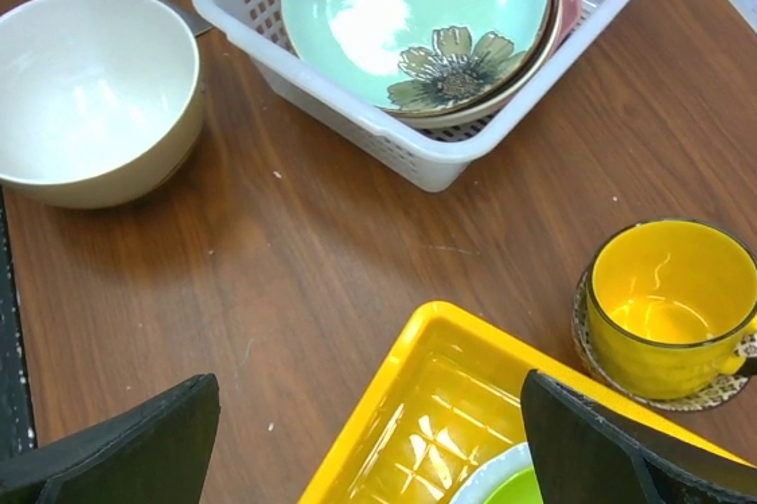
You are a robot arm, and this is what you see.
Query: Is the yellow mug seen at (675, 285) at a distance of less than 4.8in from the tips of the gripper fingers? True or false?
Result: False
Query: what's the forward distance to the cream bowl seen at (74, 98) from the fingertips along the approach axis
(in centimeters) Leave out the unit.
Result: 33.6
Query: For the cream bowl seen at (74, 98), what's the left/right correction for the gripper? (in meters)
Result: left by 0.247
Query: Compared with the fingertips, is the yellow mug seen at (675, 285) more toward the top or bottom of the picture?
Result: Top
